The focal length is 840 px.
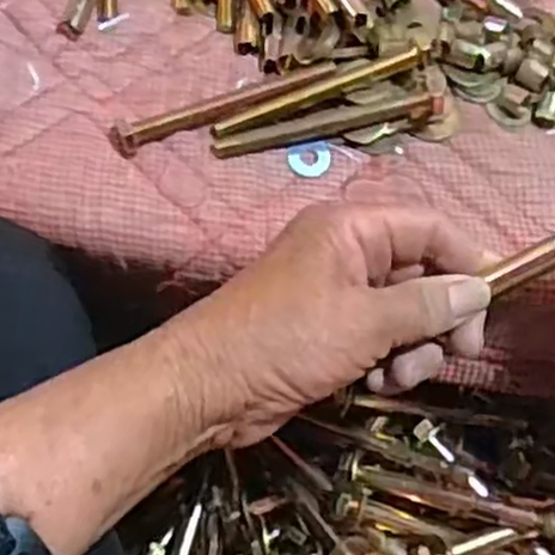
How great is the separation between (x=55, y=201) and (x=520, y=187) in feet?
0.690

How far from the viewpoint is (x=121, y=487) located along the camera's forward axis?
0.272m

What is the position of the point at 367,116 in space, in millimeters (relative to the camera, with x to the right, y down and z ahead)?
(42, -75, 391)

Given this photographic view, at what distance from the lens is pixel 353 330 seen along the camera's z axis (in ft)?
0.949

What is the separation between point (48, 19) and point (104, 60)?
3.9 cm

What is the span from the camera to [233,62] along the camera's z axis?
40.6 centimetres

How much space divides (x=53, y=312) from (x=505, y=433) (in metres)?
0.265

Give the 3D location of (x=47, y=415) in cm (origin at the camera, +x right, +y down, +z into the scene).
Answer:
(-7.4, 4.4, 26.7)

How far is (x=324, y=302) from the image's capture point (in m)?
0.291

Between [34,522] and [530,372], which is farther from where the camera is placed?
[530,372]

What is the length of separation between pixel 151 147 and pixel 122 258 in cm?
5.3

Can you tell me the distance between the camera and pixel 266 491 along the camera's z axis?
0.479 meters

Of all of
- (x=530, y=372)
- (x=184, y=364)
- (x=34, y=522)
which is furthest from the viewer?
(x=530, y=372)

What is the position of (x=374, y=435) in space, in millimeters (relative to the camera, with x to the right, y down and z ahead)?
(51, 83, 439)

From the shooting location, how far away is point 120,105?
1.282ft

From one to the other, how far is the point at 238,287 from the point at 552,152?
180 millimetres

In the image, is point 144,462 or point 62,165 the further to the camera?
point 62,165

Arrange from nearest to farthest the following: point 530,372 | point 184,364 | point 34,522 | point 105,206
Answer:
1. point 34,522
2. point 184,364
3. point 105,206
4. point 530,372

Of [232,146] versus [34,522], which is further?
[232,146]

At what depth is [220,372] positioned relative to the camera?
28.3 centimetres

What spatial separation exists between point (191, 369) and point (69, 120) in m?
0.159

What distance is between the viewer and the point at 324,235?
30.7 cm

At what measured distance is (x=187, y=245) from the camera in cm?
36.7
